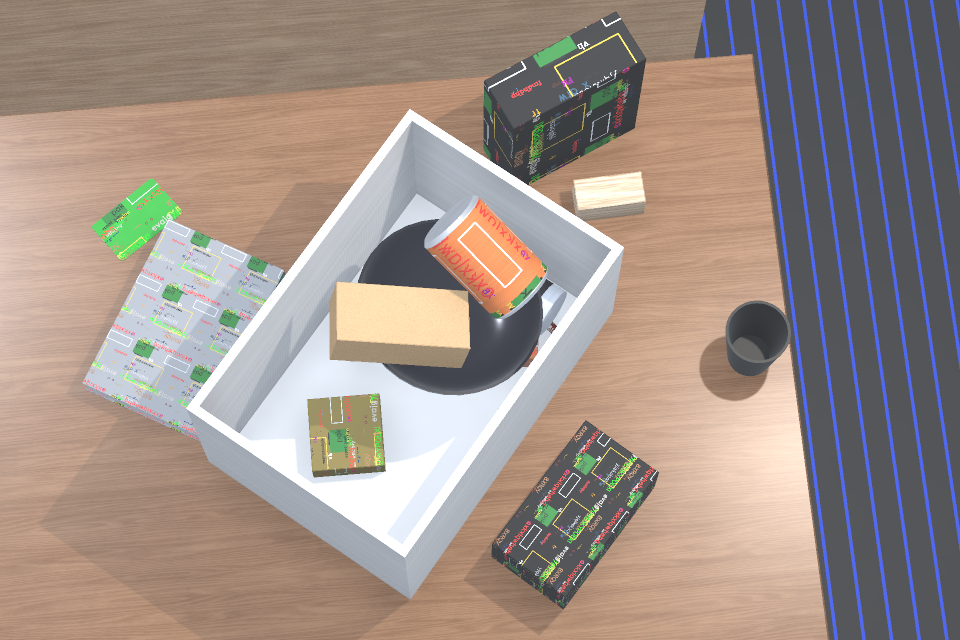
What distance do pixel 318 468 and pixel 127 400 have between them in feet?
0.71

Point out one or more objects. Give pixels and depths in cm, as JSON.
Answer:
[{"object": "book", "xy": [179, 324], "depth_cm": 266.9}, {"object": "card", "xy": [136, 219], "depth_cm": 273.0}]

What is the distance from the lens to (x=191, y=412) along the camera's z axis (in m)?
2.44

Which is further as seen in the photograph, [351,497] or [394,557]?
[351,497]

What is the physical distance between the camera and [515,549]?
2.56 metres

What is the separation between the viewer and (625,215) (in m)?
2.73

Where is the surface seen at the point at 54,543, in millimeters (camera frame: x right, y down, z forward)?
(-446, 234, 2627)

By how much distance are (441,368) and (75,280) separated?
0.43 meters

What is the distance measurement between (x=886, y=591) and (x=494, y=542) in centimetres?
112.4

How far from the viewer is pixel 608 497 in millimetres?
2572

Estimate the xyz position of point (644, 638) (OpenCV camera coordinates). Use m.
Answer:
(0.171, 0.330, 2.599)

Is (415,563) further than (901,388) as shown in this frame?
No

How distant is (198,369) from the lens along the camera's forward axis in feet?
8.71

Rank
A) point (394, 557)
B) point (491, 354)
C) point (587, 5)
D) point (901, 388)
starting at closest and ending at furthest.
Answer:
1. point (394, 557)
2. point (491, 354)
3. point (587, 5)
4. point (901, 388)

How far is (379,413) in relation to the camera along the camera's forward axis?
2635 mm

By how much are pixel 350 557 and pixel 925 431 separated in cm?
124.7

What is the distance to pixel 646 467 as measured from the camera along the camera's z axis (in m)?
2.58

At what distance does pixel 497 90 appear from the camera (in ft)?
8.41
